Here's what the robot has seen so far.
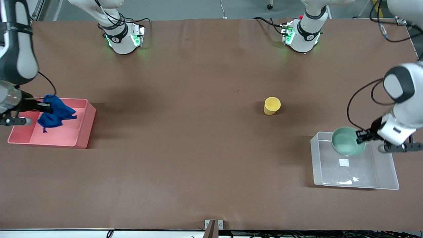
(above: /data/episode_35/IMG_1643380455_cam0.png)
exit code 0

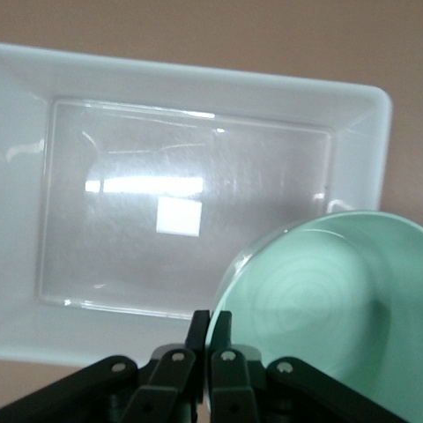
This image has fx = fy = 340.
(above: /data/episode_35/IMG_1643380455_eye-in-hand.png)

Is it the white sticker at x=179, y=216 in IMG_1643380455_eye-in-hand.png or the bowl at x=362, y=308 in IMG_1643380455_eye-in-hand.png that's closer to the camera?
The bowl

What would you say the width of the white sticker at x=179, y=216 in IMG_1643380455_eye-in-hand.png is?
4.5 centimetres

